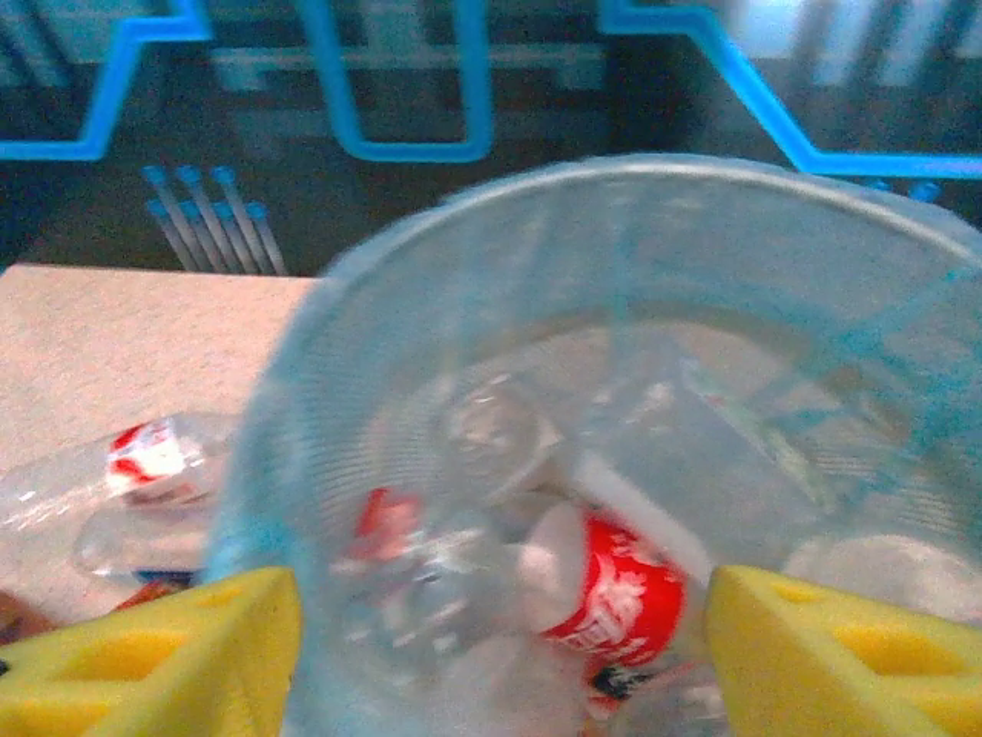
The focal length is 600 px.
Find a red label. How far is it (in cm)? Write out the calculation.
Position in the image: (625, 621)
Edges: (600, 658), (641, 541)
Size in pixels = √((641 - 600)² + (658 - 541)²) = 124 px
Real size ≈ 4.8 cm
Distance from the camera = focal length · real size / size in pixels = 600 · 4.8 / 124 = 23.2 cm
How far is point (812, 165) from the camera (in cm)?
47.4
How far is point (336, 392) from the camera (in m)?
0.210
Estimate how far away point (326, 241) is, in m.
0.611
